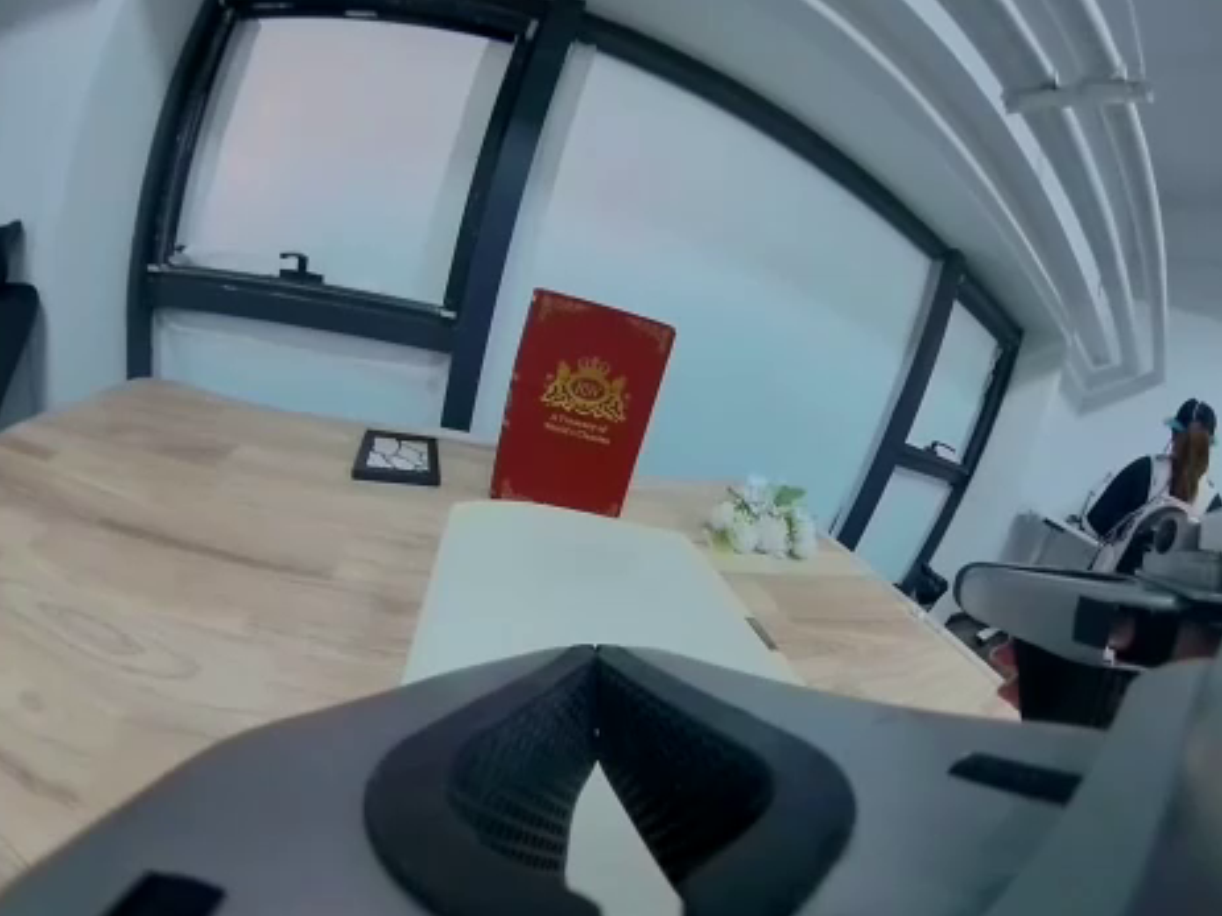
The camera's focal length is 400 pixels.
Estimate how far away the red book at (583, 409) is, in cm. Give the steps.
Physical size: about 17.3 cm
Endpoints: (510, 391), (648, 425)
Size in the image = sqrt((648 - 510)^2 + (425 - 391)^2) = 142 px
Distance = focal length * physical size / size in the image = 400 * 17.3 / 142 = 48.7 cm
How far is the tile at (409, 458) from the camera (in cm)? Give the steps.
Physical size: about 11.4 cm
Endpoints: (358, 454), (440, 461)
Size in the image = sqrt((440 - 358)^2 + (461 - 454)^2) = 82 px
Distance = focal length * physical size / size in the image = 400 * 11.4 / 82 = 55.6 cm
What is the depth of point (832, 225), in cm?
110.6
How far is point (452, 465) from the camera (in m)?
0.568
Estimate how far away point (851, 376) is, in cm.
134.0
